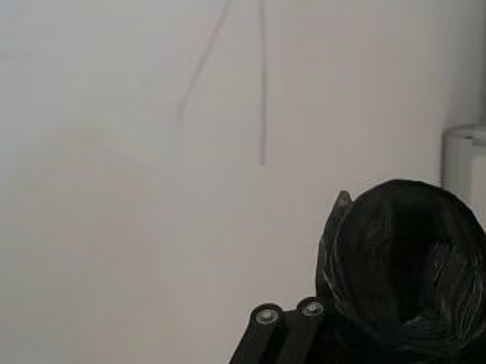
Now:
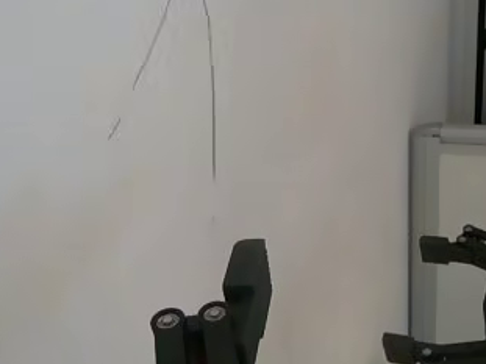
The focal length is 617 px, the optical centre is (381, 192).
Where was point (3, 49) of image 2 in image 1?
[93, 35]
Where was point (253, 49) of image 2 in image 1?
[301, 44]
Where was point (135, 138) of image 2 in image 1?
[196, 121]
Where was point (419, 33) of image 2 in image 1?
[455, 36]
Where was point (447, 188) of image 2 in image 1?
[478, 189]
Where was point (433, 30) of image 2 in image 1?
[468, 34]
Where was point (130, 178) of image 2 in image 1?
[190, 158]
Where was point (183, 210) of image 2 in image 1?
[234, 191]
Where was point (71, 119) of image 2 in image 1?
[144, 100]
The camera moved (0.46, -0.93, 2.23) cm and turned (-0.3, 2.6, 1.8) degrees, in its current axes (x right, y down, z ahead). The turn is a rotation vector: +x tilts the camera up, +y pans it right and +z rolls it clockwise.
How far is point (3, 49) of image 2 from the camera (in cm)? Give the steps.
Match in image 1: (93, 35)
Lens distortion: small
With the camera's turn undone = (93, 35) rotated by (0.3, -2.6, -1.8) degrees = (53, 38)
Parallax in x = 53 - 3 = 50 px
Pixels from centre = 53 - 381 = -328 px
Depth = (focal length × move right - pixels from centre × move ahead) / parallax = (617 × 0.46 - (-328) × 2.23) / 50 = (283.82 - (-731.44)) / 50 = 1015.26 / 50 = 20.3 cm
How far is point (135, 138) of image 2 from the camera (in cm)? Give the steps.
Match in image 1: (196, 121)
Lens distortion: small
With the camera's turn undone = (196, 121) rotated by (0.3, -2.6, -1.8) degrees = (163, 123)
Parallax in x = 163 - 135 = 28 px
Pixels from centre = 163 - 381 = -218 px
Depth = (focal length × move right - pixels from centre × move ahead) / parallax = (617 × 0.46 - (-218) × 2.23) / 28 = (283.82 - (-486.14)) / 28 = 769.96 / 28 = 27.5 cm
